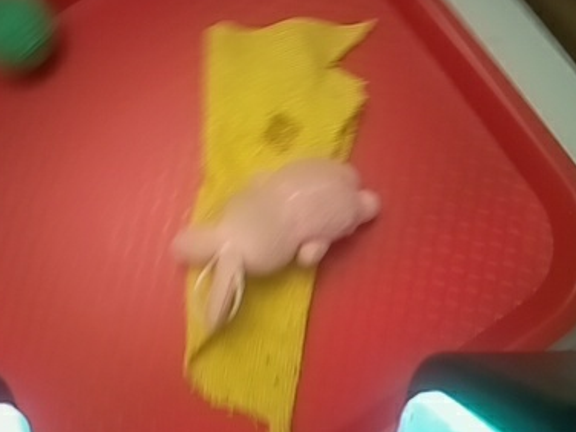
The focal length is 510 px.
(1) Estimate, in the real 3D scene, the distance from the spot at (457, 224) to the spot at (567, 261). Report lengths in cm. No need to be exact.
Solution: 5 centimeters
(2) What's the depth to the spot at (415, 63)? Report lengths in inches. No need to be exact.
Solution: 11 inches
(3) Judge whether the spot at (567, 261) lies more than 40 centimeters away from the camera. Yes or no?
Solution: no
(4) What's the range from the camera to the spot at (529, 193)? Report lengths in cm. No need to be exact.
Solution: 27 centimeters
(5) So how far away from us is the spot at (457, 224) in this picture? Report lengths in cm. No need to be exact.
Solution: 27 centimeters
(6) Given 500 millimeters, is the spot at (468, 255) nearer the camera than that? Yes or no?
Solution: yes
